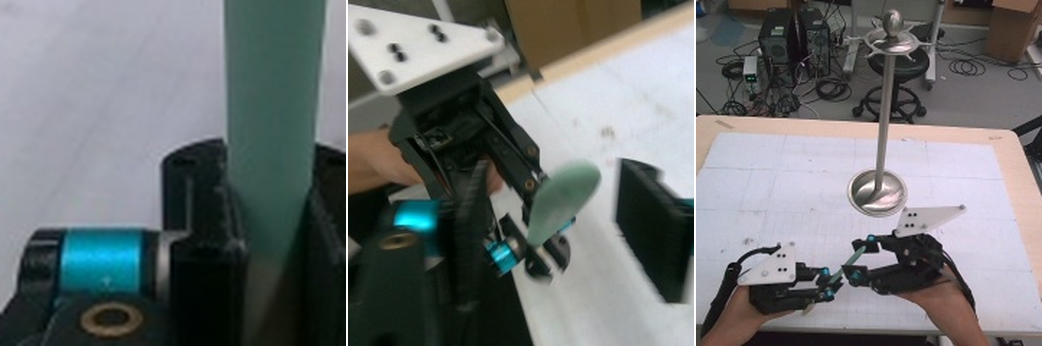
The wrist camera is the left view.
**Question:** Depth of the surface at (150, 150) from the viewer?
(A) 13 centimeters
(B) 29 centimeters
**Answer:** (B)

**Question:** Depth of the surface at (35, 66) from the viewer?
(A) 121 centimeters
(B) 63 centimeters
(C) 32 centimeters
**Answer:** (C)

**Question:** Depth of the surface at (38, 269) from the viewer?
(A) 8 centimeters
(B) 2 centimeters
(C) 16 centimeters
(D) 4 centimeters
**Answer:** (A)

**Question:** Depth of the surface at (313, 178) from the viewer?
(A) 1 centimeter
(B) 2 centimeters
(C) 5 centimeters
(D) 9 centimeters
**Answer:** (D)

